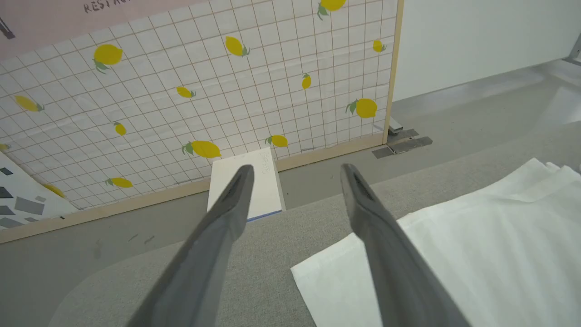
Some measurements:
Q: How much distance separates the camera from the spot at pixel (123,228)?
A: I'd estimate 87.8 cm.
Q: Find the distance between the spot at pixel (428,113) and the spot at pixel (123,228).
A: roughly 142.4 cm
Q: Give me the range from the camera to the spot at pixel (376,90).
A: It's about 77.9 cm away.
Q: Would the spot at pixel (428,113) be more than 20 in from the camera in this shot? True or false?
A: True
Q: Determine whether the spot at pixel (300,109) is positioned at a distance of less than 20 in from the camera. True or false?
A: False
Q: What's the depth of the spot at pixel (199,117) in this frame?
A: Somewhere near 72.3 cm.
